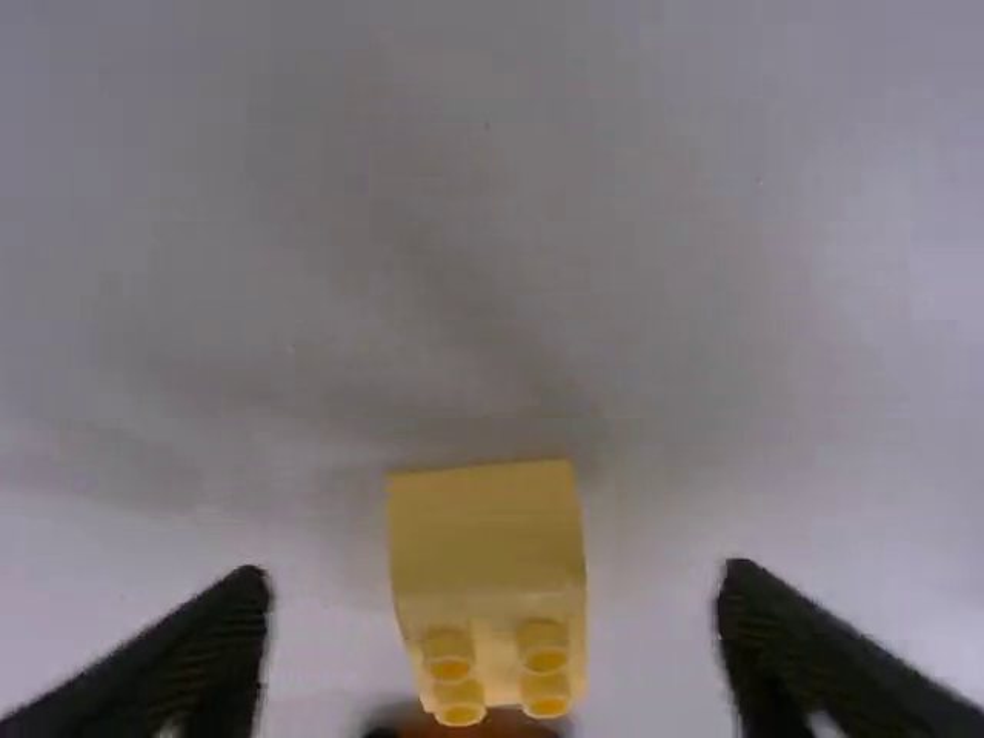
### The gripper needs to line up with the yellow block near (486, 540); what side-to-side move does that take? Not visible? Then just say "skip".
Seen from the wrist camera, the yellow block near (486, 540) is offset from the fingertips by 2 millimeters left.

